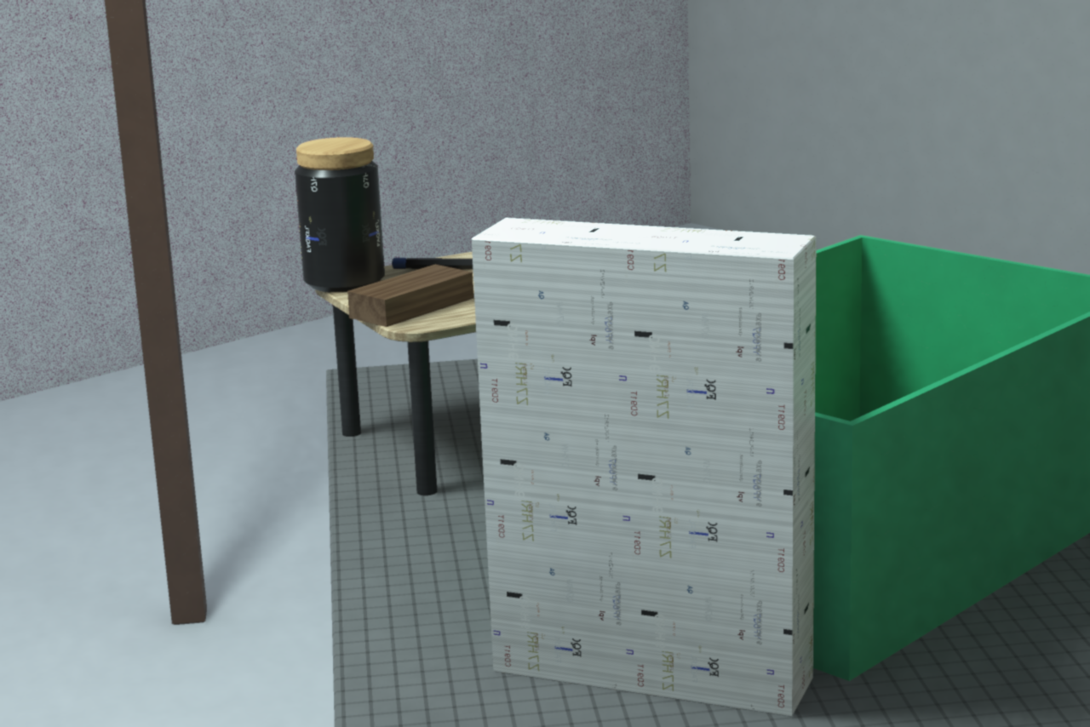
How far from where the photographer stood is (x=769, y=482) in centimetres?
110.2

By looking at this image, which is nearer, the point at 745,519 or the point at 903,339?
the point at 745,519

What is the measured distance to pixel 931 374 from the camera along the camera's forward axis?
1.542 metres

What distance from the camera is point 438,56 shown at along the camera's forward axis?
4677 mm

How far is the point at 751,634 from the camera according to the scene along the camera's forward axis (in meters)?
1.136

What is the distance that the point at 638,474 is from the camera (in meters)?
1.132

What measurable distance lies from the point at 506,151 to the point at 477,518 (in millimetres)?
3491

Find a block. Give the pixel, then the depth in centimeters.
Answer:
(410, 295), 148.3 centimeters

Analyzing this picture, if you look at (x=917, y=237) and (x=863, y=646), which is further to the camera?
(x=917, y=237)

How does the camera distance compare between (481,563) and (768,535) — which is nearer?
(768,535)

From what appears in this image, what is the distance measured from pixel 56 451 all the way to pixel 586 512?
281.8 centimetres

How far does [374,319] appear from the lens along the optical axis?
58.13 inches

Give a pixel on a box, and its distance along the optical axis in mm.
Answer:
(650, 457), 1126 mm

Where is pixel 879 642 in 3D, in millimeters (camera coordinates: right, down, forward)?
(212, 177, 1202)

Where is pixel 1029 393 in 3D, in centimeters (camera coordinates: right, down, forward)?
(32.8, 2.0, 128.3)

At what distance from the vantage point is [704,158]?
17.347 ft

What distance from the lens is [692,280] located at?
108.1 centimetres

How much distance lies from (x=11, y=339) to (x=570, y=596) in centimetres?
314.1

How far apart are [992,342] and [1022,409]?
0.221 meters
